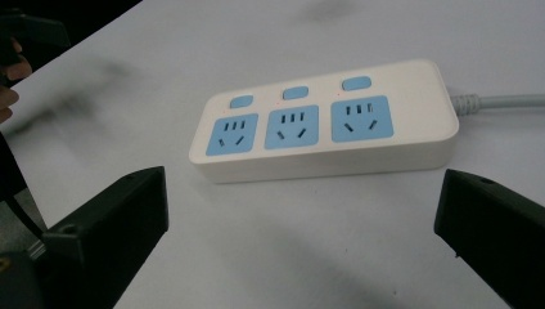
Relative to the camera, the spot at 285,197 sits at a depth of 18.5 cm.
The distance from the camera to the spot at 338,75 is 19.6 cm.
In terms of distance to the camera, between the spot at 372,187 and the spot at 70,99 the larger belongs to the spot at 70,99.
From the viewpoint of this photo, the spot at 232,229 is 18.4 cm away.
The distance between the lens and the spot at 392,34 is 24.9 cm.
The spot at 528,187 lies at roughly 14.3 cm from the camera.
